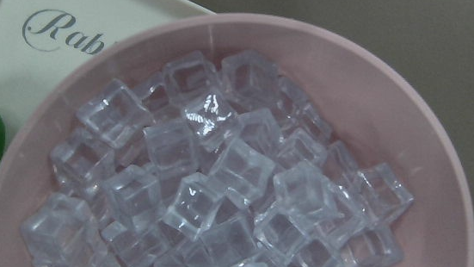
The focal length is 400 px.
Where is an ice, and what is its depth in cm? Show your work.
Location: (114, 114)
Edge pixels: (95, 132), (136, 97)
Span in the image = √((136 - 95)² + (132 - 97)²) = 54 px
True span ≈ 2.4 cm
Distance from the camera = focal length · true span / span in the image = 400 · 2.4 / 54 = 17.8 cm
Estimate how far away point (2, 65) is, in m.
0.240
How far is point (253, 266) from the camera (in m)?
0.194
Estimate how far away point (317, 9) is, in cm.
25.7
